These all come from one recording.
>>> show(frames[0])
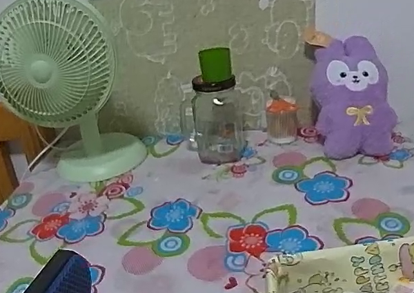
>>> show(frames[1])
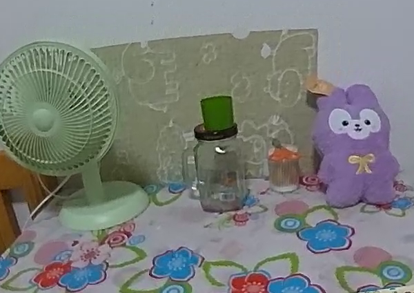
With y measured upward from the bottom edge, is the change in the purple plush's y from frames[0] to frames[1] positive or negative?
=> negative
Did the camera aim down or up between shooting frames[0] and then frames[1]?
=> up
